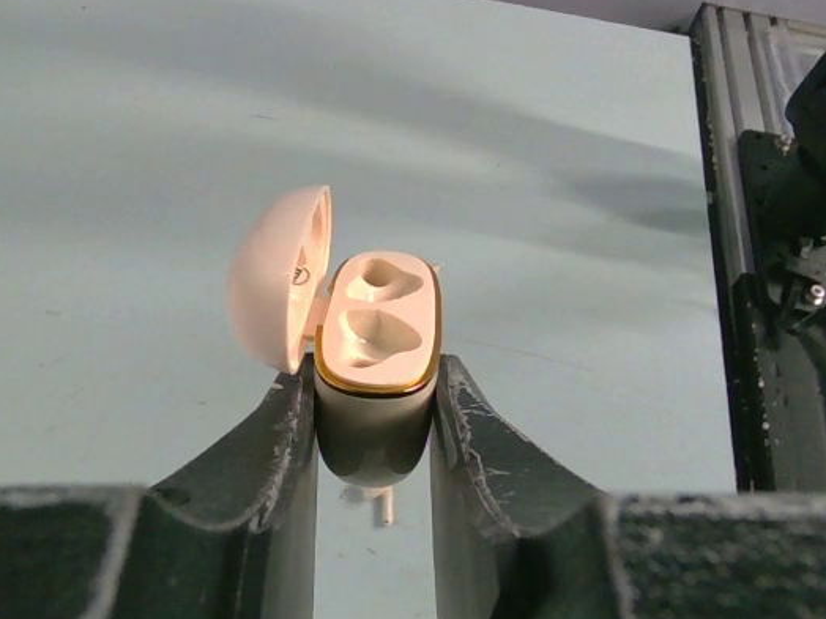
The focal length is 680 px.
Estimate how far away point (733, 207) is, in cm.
56.9
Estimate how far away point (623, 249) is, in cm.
53.9
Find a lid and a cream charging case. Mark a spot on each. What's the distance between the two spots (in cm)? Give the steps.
Lid: pixel (276, 271), depth: about 11.6 cm
Cream charging case: pixel (369, 322), depth: about 13.4 cm
Gap in the image plane: about 1.8 cm
Depth gap = 13.4 - 11.6 = 1.8 cm
Distance = sqrt(gap in the image plane^2 + depth gap^2) = sqrt(1.8^2 + 1.8^2) = 2.5 cm
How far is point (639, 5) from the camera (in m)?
0.763
